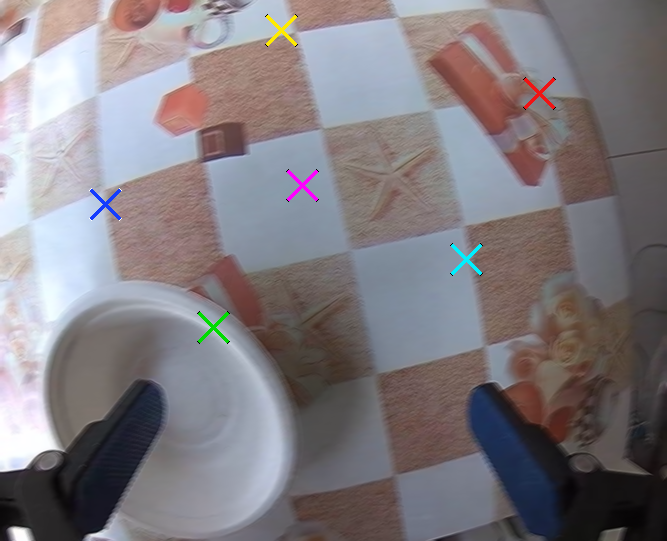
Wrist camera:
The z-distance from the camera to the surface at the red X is 20.5 centimetres.
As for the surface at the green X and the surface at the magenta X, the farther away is the surface at the magenta X.
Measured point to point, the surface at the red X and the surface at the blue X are 29.9 centimetres apart.
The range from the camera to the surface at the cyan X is 20.8 centimetres.
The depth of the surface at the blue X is 19.9 centimetres.
